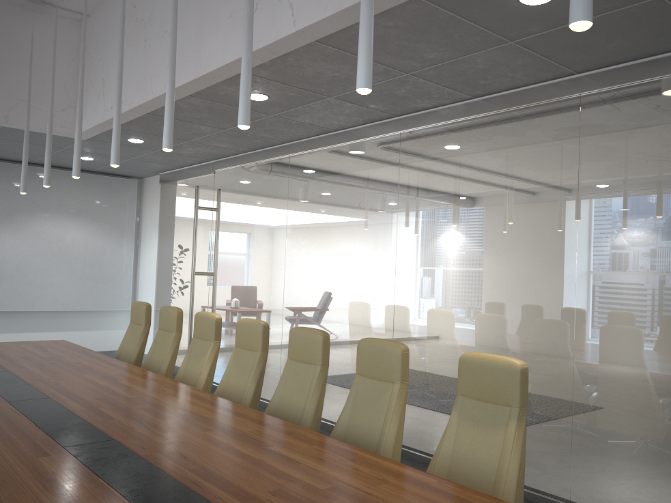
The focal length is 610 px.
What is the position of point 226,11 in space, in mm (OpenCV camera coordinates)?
(-889, -1963, 4958)

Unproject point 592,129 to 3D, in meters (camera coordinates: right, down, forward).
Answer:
(2.03, -0.97, 4.78)

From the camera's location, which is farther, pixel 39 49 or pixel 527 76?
pixel 39 49

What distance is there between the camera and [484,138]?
219 inches

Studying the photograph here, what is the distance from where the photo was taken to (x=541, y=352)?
5.01 meters

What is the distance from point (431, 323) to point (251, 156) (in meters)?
3.99

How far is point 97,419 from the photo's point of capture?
3.64 meters

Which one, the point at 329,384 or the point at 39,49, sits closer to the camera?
the point at 329,384

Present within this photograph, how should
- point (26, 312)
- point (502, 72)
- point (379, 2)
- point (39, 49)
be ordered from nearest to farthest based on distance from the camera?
point (379, 2) < point (502, 72) < point (39, 49) < point (26, 312)

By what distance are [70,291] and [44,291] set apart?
0.44 metres

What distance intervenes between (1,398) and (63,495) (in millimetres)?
2008

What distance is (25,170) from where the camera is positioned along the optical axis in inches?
285

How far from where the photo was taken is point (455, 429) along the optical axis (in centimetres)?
347

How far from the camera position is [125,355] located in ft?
22.8

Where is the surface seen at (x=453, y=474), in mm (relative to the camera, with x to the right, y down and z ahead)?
(658, 1244, 3374)

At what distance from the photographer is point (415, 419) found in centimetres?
603

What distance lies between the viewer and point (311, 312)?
7.39 metres

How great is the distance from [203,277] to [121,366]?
4067 millimetres

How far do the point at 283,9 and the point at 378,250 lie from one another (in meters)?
2.94

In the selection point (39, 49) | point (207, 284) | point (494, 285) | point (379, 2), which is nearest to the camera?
point (379, 2)

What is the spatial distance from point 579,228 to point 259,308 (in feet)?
15.4

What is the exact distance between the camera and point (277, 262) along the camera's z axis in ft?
26.3
